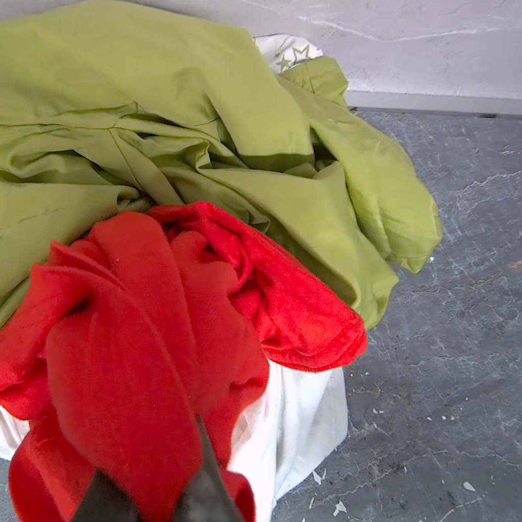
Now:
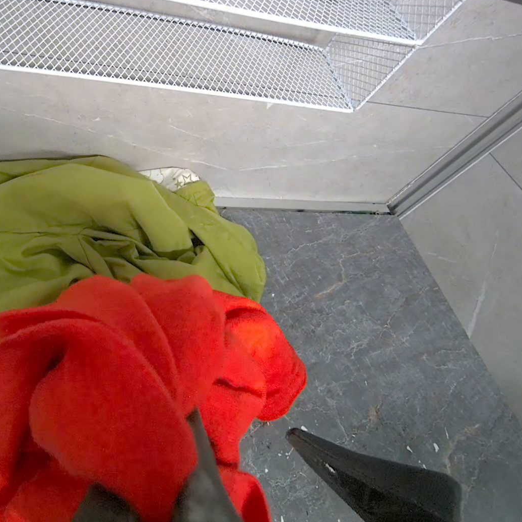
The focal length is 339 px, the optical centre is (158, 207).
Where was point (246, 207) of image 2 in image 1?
[393, 109]
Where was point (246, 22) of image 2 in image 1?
out of view
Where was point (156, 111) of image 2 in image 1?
out of view
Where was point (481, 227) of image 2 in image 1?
out of view
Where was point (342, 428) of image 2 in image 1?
out of view
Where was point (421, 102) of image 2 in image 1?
out of view
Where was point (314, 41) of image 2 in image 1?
out of view
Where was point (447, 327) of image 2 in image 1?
out of view
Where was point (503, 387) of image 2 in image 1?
out of view
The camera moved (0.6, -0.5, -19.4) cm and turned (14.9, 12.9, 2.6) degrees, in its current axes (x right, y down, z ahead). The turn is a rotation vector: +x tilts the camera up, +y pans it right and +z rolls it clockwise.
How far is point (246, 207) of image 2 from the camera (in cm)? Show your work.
Match in image 1: (393, 109)
Lens distortion: small, but non-square pixels can throw off triangulation
Depth by eye ~ 66.9 cm
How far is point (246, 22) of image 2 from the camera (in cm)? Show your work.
Match in image 1: out of view, so can't triangulate
Depth by eye ~ 40.7 cm
